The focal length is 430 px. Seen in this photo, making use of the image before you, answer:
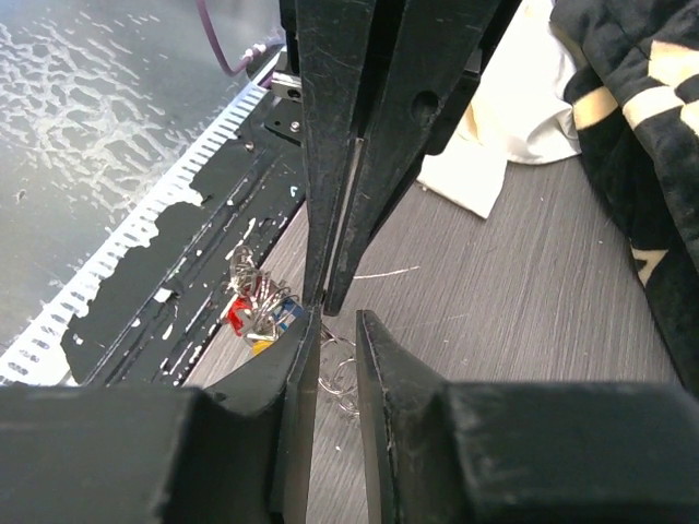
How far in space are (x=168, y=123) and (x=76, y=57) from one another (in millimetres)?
147

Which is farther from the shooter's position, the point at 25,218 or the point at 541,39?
the point at 541,39

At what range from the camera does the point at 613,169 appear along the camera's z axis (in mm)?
428

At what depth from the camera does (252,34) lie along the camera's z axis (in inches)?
20.75

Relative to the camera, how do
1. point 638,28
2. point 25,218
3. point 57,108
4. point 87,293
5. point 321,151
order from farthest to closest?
point 57,108
point 638,28
point 25,218
point 87,293
point 321,151

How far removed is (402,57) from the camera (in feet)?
0.372

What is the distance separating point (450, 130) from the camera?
17.1cm

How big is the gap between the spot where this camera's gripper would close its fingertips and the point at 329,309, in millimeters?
8

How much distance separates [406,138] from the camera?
126 millimetres

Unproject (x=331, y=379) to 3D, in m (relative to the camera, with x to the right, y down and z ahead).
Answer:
(-0.010, 0.091, 0.346)

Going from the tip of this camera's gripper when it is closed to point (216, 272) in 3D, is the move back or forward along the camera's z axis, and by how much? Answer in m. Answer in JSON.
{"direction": "forward", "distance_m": 0.227}

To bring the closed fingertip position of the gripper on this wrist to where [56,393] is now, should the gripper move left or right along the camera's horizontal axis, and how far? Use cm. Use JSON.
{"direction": "left", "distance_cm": 2.1}

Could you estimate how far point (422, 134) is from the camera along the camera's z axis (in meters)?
0.125

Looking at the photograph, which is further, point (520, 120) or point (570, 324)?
point (520, 120)

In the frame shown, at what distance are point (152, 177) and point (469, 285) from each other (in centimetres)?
31.9

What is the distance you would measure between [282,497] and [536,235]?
425mm

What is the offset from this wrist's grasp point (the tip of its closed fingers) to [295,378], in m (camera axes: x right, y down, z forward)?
(-0.008, 0.005, -0.061)

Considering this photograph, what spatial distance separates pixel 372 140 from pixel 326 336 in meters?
0.252

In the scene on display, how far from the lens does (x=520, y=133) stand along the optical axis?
17.82 inches

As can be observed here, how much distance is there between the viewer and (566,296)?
406mm

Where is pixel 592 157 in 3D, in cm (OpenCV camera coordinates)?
(27.1, -11.9, 46.3)

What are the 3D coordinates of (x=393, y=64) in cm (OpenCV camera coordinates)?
(1.4, -5.5, 11.5)

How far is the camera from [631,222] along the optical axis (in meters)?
0.421

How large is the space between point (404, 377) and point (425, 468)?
0.115 ft

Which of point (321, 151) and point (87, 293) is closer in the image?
point (321, 151)

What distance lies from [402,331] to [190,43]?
0.420m

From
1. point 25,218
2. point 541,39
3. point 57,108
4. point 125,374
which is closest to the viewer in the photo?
point 125,374
